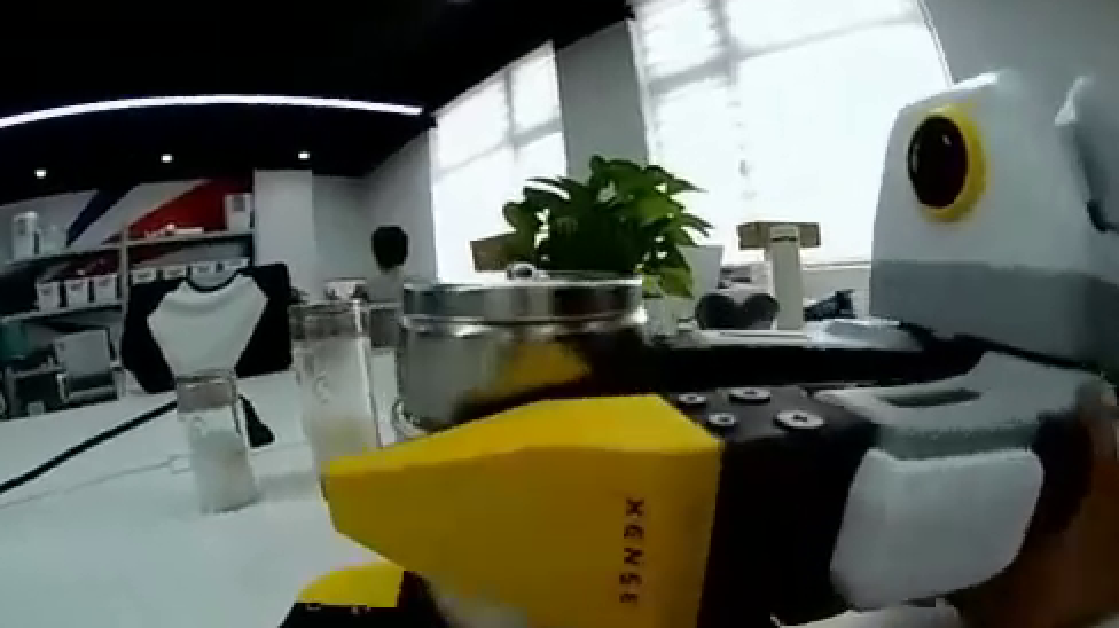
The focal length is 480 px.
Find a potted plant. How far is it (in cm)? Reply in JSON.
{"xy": [617, 223], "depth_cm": 81.7}
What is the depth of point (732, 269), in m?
1.71
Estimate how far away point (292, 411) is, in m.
0.55
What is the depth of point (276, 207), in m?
4.51
